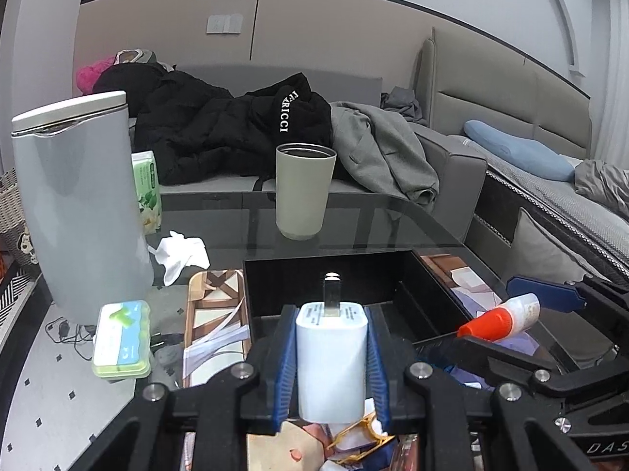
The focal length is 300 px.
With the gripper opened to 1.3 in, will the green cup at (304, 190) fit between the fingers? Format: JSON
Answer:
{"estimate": false}
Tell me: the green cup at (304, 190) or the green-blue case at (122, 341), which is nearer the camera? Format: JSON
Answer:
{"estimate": "green-blue case"}
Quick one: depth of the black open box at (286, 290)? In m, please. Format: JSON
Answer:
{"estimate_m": 0.281}
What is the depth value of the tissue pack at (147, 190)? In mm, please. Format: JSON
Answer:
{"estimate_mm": 356}
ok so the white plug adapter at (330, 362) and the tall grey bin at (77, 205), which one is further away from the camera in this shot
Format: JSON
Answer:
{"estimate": "tall grey bin"}
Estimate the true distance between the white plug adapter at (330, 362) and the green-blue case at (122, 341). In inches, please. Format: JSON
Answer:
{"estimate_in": 7.8}
